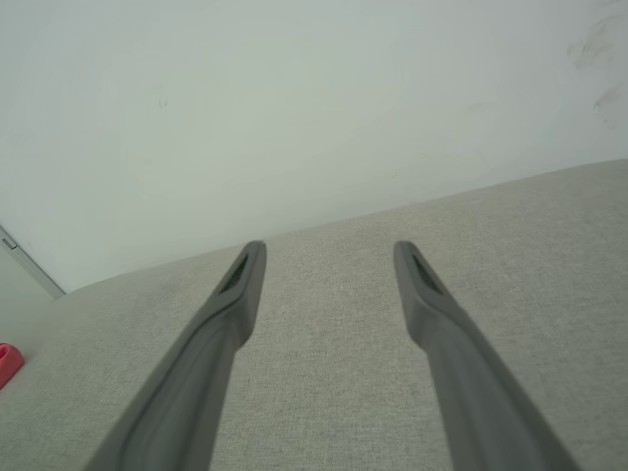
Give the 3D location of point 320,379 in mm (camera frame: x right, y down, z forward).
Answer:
(5, 115, 257)

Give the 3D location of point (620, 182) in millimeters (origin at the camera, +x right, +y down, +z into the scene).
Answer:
(351, -61, 341)

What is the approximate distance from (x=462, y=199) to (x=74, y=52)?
0.740 m

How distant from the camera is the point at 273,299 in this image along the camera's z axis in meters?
0.367

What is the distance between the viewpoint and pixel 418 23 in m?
0.487

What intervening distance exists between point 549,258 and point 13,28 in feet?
3.110

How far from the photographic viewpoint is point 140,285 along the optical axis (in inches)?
21.36

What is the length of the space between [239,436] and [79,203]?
0.780m

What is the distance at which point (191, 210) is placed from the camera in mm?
740

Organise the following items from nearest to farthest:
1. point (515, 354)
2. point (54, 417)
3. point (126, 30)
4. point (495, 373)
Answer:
1. point (495, 373)
2. point (515, 354)
3. point (54, 417)
4. point (126, 30)

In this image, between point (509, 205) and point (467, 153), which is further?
point (467, 153)

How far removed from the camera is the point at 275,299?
363mm

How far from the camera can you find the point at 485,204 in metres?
0.391

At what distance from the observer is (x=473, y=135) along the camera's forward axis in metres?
0.557

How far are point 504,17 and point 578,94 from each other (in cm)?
18.0

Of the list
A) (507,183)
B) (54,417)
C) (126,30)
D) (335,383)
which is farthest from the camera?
(126,30)

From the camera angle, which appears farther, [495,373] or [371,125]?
[371,125]

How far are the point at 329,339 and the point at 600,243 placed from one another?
0.260 m

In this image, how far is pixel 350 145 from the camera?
0.603 metres

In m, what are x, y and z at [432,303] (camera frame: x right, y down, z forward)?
(0.030, 0.017, 0.079)

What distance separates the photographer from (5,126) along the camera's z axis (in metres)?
0.701

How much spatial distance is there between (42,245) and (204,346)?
42.93 inches
